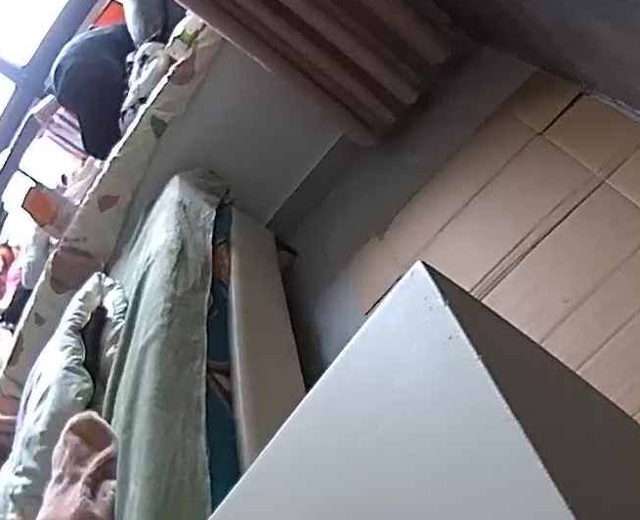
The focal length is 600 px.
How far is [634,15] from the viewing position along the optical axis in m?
0.633

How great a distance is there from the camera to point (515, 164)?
1.191 meters

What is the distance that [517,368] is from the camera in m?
0.318

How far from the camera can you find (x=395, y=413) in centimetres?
33.4

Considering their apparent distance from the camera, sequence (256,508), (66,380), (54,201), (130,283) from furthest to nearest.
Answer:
(54,201)
(130,283)
(66,380)
(256,508)

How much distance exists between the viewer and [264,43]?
1545 mm

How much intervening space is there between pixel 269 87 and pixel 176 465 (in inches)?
50.13

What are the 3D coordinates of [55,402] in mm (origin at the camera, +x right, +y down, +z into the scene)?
(-493, 221, 1004)

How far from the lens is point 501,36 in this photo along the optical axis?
4.524 feet

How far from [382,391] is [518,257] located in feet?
2.414

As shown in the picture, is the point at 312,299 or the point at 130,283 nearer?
the point at 130,283

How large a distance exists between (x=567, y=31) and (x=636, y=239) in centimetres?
38.9

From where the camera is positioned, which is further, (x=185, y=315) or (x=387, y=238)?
(x=387, y=238)

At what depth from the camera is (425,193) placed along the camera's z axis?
143.6cm

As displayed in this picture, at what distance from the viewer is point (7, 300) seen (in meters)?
2.427

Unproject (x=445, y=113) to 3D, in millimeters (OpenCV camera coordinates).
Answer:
(320, -406, 1600)

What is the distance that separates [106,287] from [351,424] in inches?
44.29

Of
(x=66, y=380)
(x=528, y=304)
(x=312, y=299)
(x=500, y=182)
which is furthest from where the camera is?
(x=312, y=299)

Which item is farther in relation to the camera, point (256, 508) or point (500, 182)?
point (500, 182)

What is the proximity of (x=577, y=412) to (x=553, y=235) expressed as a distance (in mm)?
698

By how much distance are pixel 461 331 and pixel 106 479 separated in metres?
0.637

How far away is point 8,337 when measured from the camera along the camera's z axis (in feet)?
7.196

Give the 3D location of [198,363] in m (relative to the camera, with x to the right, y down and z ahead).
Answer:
(-0.209, 0.165, 1.005)
